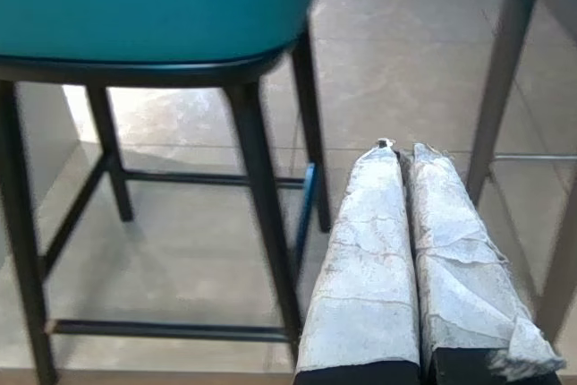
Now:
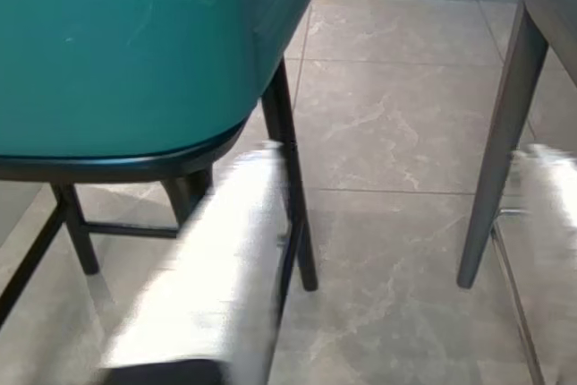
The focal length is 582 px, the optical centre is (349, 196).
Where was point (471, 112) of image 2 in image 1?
[467, 82]
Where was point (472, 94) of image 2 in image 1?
[467, 67]
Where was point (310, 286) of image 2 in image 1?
[325, 229]
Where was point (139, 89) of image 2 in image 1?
out of view
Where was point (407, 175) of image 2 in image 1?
[409, 136]
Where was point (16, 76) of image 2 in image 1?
out of view
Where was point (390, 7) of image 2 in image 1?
out of view
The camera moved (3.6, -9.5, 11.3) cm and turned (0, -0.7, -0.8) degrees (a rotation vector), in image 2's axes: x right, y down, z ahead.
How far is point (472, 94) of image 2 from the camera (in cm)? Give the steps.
In image 1: (467, 67)
Lens distortion: small
With the camera's turn undone = (467, 67) rotated by (0, 0.7, 0.8) degrees = (476, 68)
Shift in y = 68 - 94 = -26 px
Pixels from centre = 68 - 196 = -128 px
Depth = (focal length × move down - pixels from centre × move ahead) / shift = (582 × (-9.5) - (-128) × 11.3) / (-26) = (-5529 - (-1446.4)) / (-26) = -4082.6 / (-26) = 157.0 cm
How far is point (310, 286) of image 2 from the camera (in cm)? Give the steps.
In image 1: (325, 229)
Lens distortion: small
With the camera's turn undone = (325, 229) rotated by (0, 0.7, 0.8) degrees = (332, 229)
Shift in y = 229 - 286 = -57 px
Pixels from centre = 229 - 196 = 33 px
Depth = (focal length × move down - pixels from centre × move ahead) / shift = (582 × (-9.5) - 33 × 11.3) / (-57) = (-5529 - 372.9) / (-57) = -5901.9 / (-57) = 103.5 cm
